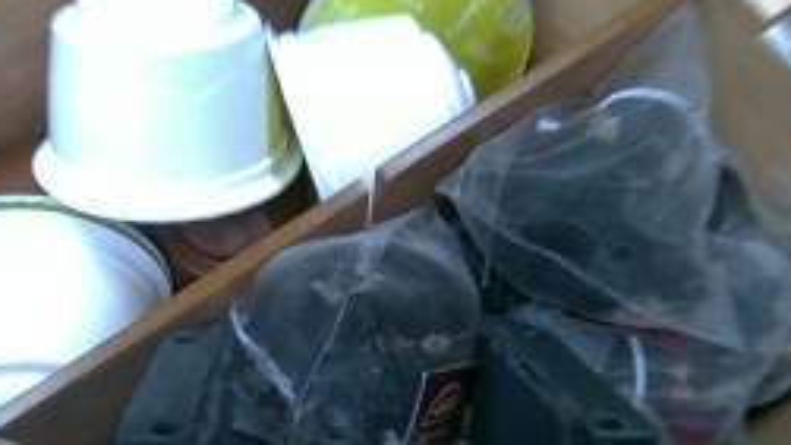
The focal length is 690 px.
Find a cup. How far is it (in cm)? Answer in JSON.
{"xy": [168, 149], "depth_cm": 11.8}
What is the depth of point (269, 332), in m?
0.089
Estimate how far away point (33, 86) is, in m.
0.138
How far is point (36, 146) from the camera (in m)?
0.144
